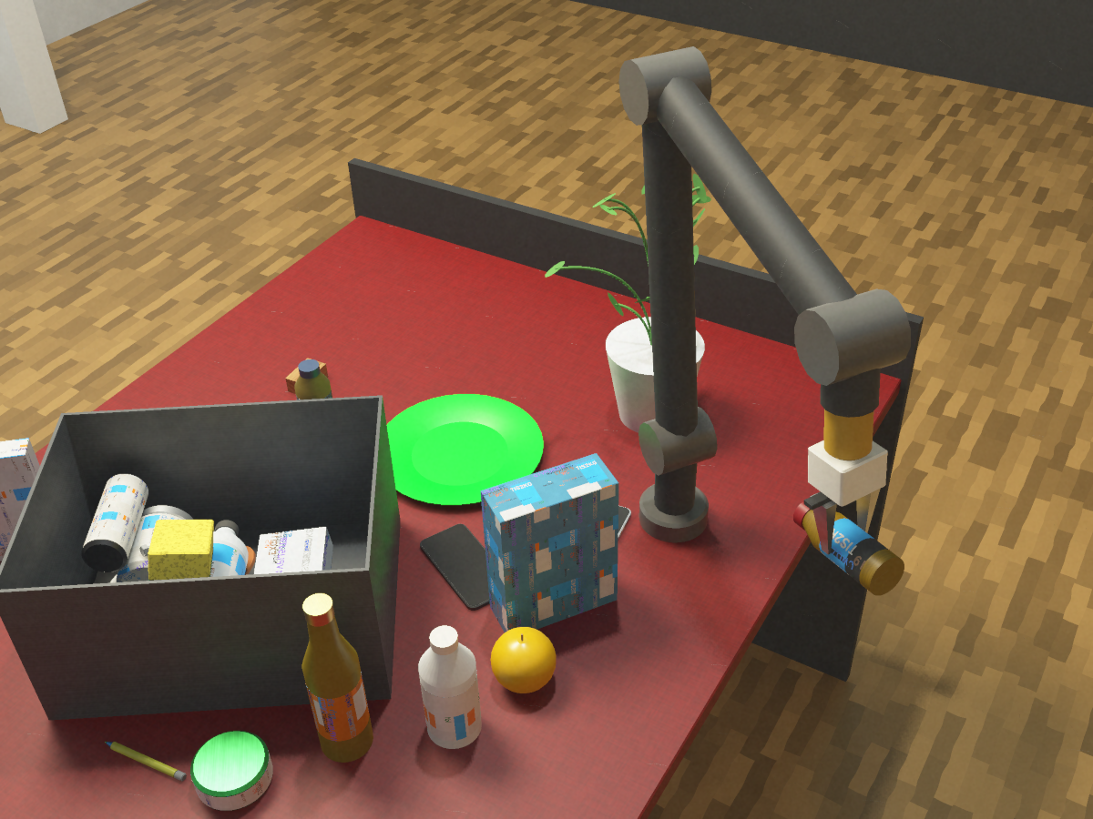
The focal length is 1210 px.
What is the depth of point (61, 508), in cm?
148.6
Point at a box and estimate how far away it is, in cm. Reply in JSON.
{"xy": [552, 543], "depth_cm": 142.5}
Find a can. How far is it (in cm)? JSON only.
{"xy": [231, 770], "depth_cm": 132.0}
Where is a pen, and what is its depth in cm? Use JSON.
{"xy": [147, 761], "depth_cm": 136.3}
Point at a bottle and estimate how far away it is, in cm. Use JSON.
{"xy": [334, 685], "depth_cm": 128.0}
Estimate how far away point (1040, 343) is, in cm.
315.8
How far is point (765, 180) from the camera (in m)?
1.192
